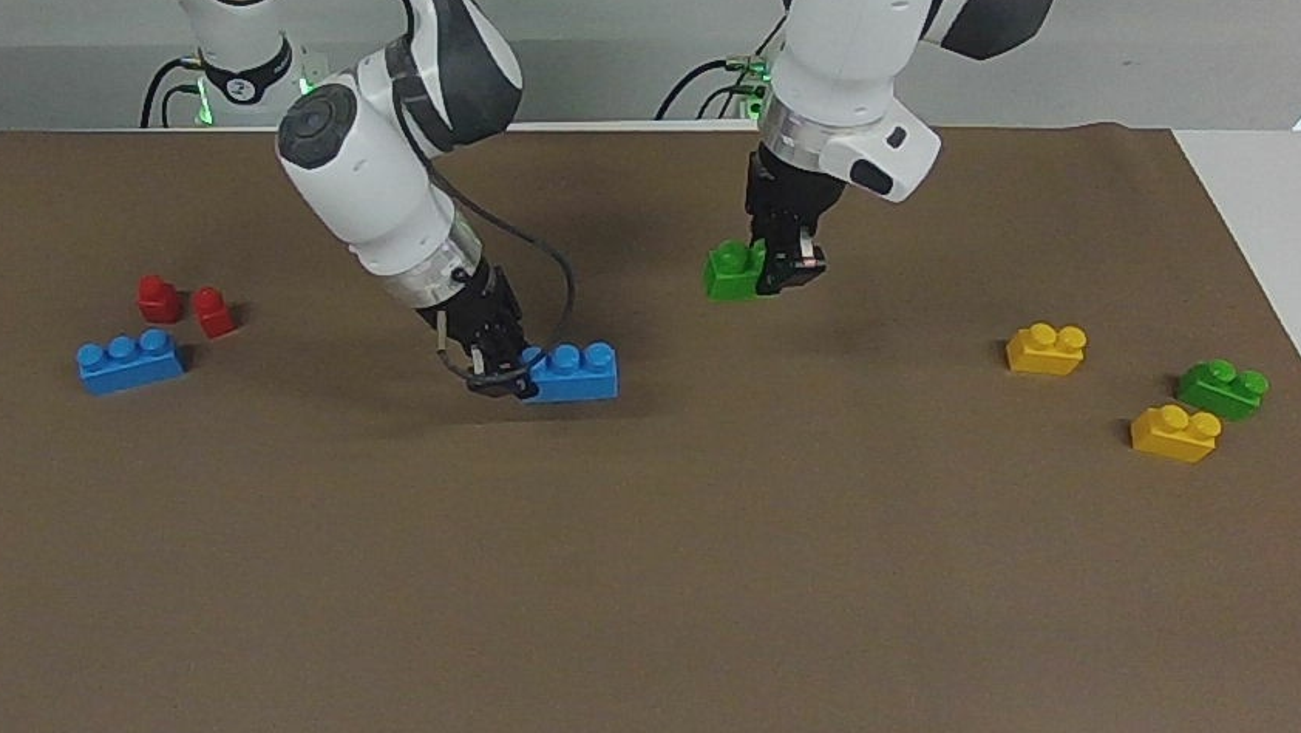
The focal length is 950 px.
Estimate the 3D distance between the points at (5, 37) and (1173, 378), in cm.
200.8
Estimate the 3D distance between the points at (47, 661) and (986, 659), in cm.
84.2
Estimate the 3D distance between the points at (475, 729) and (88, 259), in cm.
69.4
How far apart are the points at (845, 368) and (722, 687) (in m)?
0.377
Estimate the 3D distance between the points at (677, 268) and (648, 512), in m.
0.311
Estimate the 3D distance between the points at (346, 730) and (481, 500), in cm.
24.0
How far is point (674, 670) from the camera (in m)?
0.850
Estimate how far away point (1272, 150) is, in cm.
125.3
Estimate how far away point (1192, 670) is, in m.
0.858
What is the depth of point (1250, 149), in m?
1.251
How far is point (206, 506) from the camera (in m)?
0.932
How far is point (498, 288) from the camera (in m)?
0.816
